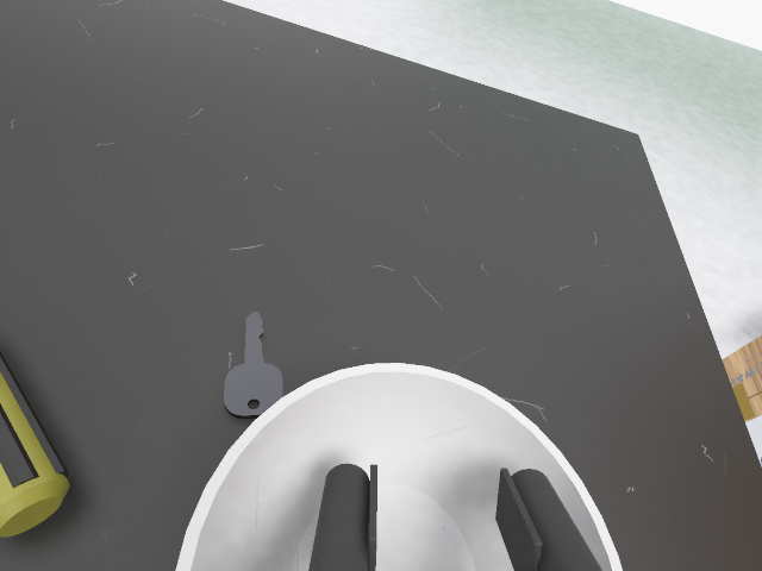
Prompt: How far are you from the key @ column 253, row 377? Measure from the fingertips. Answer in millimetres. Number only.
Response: 77

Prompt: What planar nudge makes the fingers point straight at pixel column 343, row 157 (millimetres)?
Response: left: 38, up: 105

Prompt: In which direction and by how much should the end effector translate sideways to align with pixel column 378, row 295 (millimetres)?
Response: left: 17

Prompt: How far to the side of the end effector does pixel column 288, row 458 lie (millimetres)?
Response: left: 43

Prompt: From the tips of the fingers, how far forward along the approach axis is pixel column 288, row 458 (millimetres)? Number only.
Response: 6

